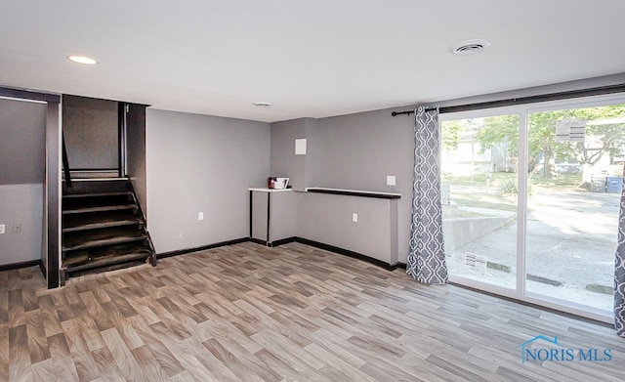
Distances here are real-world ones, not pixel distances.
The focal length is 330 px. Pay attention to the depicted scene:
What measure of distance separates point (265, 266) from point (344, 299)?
1440 mm

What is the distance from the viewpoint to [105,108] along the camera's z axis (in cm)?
542

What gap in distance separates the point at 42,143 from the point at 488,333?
5.17 meters

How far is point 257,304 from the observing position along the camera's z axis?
10.8ft

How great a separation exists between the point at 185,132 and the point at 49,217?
2014 millimetres

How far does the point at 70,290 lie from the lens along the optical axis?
11.7ft

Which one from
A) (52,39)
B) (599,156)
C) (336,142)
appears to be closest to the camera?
(52,39)

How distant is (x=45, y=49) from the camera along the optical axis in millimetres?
2256

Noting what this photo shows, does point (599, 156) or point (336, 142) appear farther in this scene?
point (336, 142)

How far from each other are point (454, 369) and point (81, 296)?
3.57 meters

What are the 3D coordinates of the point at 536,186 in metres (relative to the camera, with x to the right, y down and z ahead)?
(2.28, -0.05, 3.35)

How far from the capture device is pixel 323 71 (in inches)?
107

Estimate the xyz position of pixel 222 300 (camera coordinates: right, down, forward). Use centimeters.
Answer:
(-93, 112, 338)

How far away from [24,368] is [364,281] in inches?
121

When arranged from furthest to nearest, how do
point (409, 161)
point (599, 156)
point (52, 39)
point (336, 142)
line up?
1. point (336, 142)
2. point (409, 161)
3. point (599, 156)
4. point (52, 39)

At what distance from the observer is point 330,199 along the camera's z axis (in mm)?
5176

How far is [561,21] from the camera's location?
1765mm

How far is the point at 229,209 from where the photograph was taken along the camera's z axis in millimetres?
5539

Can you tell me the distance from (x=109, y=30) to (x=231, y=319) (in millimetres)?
2385

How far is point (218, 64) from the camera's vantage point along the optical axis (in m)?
2.57

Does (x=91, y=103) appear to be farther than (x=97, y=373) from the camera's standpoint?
Yes

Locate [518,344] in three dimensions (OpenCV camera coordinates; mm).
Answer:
(1619, 1208, 2598)

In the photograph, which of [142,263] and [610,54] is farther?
[142,263]
